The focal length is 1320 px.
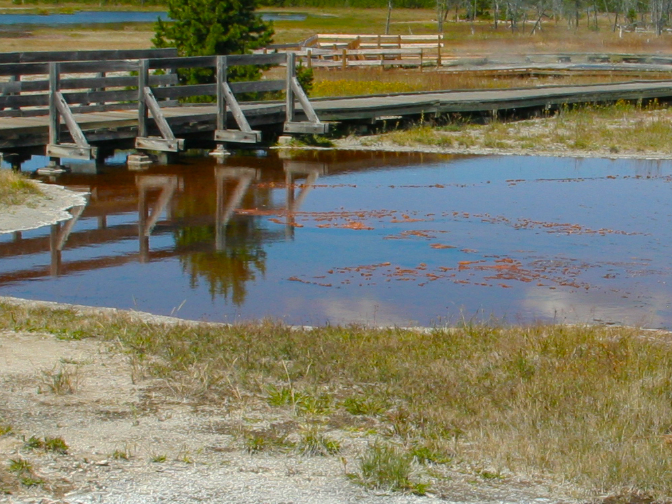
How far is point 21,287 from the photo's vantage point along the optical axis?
12.1 metres

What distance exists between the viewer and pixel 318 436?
7.58m

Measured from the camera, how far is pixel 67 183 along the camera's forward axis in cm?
1959

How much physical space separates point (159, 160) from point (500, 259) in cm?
958

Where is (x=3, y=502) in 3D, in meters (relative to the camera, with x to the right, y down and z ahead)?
(-1.64, 1.24, 6.39)

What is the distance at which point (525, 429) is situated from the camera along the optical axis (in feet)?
25.7

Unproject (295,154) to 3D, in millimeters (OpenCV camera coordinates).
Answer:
(-751, -1780, 24301)

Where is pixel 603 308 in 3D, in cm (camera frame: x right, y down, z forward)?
(232, 50, 1196)

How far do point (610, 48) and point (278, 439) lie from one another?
67695mm

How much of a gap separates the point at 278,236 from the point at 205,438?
8297 mm

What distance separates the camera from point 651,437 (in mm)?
7962

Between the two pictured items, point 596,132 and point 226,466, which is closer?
point 226,466

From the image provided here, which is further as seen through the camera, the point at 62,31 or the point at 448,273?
the point at 62,31

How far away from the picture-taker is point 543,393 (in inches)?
339

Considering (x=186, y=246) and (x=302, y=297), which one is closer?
(x=302, y=297)

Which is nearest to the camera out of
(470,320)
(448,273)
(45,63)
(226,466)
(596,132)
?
(226,466)

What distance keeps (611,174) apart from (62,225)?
410 inches

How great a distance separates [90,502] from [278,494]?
0.96 m

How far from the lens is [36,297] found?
38.2 ft

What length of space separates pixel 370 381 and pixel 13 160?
546 inches

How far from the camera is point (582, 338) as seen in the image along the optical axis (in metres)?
10.2

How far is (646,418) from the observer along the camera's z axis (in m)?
8.30

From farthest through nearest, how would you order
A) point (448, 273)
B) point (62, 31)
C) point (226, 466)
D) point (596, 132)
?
point (62, 31)
point (596, 132)
point (448, 273)
point (226, 466)
